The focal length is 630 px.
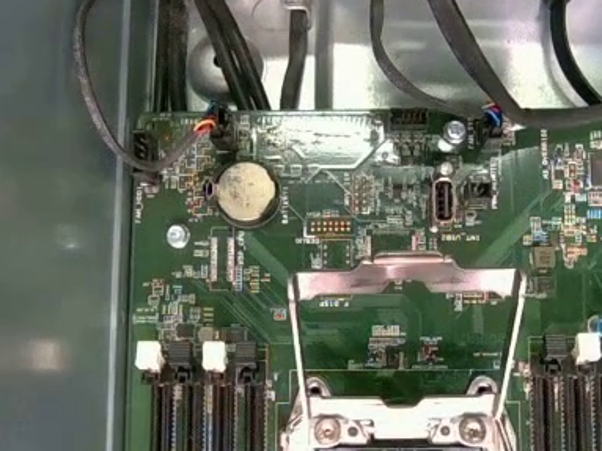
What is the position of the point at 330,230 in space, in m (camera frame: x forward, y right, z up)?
(0.212, 0.010, -0.002)

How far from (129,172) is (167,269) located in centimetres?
3.6

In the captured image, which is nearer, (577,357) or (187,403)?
(577,357)

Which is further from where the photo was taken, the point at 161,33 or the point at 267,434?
the point at 161,33

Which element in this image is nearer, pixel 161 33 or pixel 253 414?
pixel 253 414

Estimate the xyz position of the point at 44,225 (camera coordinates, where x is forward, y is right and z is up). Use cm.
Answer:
(17.0, -6.7, 0.0)

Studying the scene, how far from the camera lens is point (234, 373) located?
0.197 m

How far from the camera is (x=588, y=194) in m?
0.205

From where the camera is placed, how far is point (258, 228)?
0.215 metres

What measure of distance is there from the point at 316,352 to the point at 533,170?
96mm

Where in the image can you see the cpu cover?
(401, 275)

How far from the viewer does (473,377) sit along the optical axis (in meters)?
0.198

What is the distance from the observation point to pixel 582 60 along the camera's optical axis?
0.227 meters

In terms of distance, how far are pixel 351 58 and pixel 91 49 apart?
0.091 m

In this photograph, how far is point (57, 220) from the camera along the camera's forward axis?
0.176 metres

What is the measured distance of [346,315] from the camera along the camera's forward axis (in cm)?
20.6

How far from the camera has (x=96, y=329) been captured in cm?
19.6

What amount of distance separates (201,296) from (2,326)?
0.239 ft
